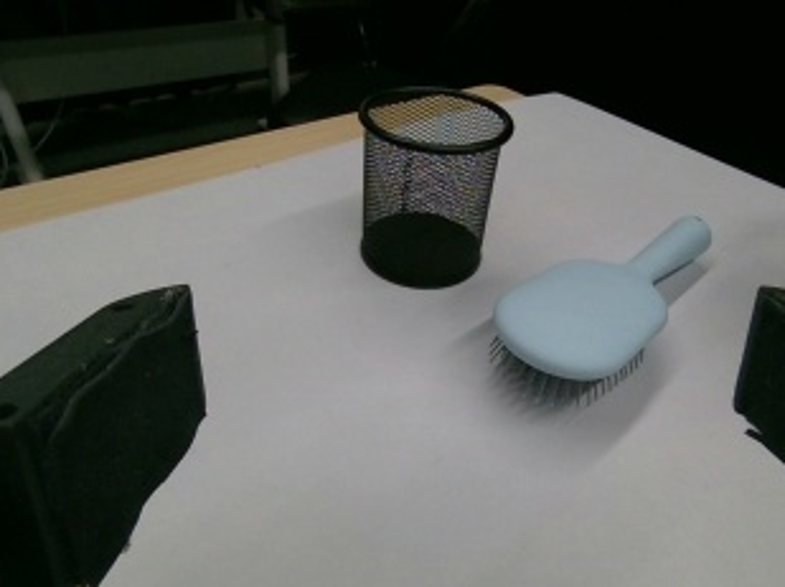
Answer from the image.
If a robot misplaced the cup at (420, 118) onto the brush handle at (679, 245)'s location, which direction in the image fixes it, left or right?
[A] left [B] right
A

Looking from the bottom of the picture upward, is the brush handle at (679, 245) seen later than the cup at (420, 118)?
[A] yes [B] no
B

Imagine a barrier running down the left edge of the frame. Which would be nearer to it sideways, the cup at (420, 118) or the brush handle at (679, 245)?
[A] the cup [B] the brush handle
A

